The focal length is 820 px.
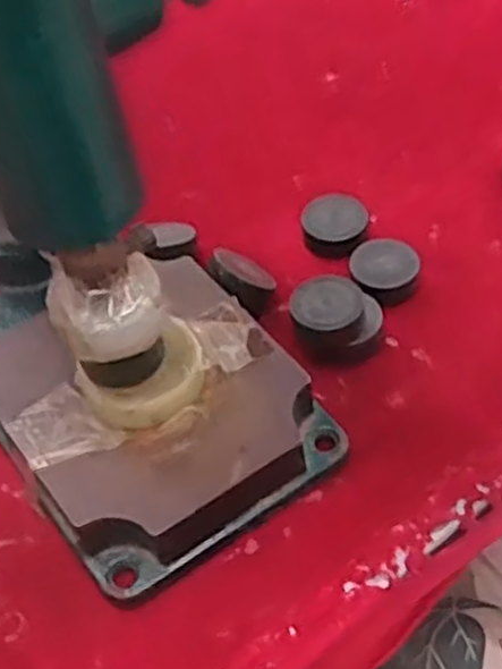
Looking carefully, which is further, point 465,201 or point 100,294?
point 465,201

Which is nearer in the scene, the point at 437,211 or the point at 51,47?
the point at 51,47

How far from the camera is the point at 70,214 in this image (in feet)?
0.86

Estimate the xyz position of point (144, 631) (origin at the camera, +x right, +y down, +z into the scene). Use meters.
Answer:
(-0.041, 0.113, 0.303)

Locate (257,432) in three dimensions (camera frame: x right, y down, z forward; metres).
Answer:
(0.003, 0.039, 0.319)

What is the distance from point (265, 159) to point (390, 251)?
118mm

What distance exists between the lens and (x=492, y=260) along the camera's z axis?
41.7 cm

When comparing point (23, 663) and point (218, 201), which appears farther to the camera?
point (218, 201)

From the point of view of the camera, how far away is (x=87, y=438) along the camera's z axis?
1.078 ft

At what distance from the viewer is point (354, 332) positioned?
37.7 cm

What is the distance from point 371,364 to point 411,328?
28 millimetres

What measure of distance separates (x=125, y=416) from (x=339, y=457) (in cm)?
8.9

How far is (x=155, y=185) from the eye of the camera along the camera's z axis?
471mm

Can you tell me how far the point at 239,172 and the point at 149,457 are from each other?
0.697 ft

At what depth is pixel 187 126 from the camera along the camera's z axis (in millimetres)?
511

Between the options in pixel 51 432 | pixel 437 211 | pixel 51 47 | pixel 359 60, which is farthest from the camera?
pixel 359 60

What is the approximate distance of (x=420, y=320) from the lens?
1.288 feet

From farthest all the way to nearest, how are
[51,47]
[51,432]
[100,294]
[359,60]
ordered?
1. [359,60]
2. [51,432]
3. [100,294]
4. [51,47]

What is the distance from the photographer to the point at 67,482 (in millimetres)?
313

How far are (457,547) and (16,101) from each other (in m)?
0.21

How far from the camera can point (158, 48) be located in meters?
0.58

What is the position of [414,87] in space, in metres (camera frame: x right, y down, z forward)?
(0.097, -0.141, 0.516)

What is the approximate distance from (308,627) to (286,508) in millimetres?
53
